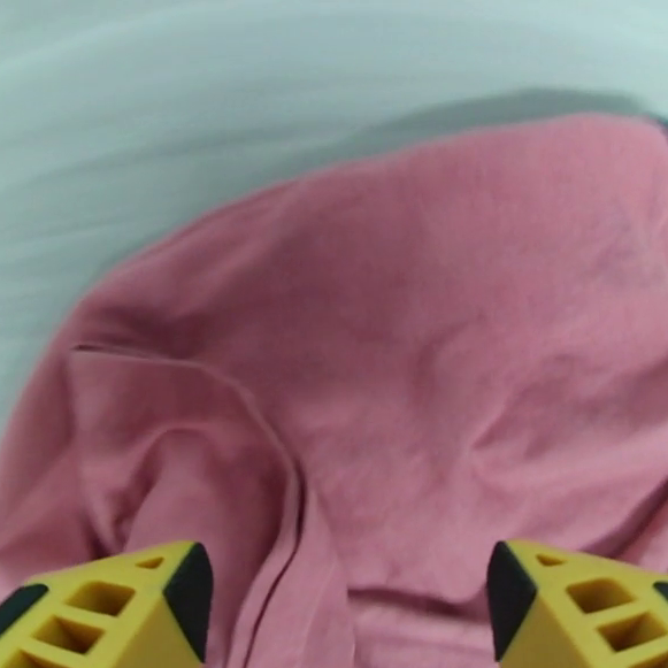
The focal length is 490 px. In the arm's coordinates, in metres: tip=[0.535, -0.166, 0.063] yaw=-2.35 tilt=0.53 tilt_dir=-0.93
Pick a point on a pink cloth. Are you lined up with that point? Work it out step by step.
Pink cloth: at (399, 362)
Spot straight below the gripper: (325, 510)
Offset right in the image ≈ 0.021 m
Offset up in the image ≈ 0.045 m
Image right, in the arm's axes = (cos(yaw), sin(yaw)) = (cos(-2.35), sin(-2.35)) = (-0.703, -0.711)
Image up, in the arm's axes = (-sin(yaw), cos(yaw)) = (0.711, -0.703)
Move = offset right × image right + offset up × image up = 0.021 × (-0.703, -0.711) + 0.045 × (0.711, -0.703) = (0.017, -0.047) m
New position = tip + move = (0.535, -0.166) + (0.017, -0.047) = (0.552, -0.213) m
Distance to move = √(0.017² + (-0.047)²) = 0.050 m
Lined up (within 0.02 m)? 0.050 ≥ 0.02, so no
